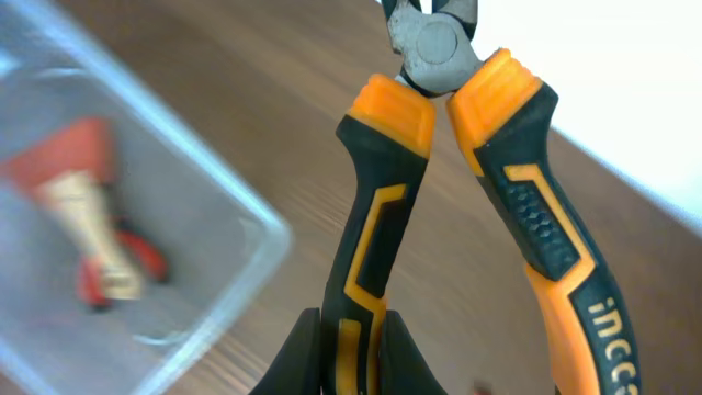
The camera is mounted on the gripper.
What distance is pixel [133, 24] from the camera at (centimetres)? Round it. 38 centimetres.
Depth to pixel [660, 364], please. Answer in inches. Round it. 15 inches.
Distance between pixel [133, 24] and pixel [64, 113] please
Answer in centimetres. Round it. 12 centimetres.
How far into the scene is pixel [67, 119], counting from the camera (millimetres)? 353 millimetres.
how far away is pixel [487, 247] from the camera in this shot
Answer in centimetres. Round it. 38 centimetres.
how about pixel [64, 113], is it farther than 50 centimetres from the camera No.
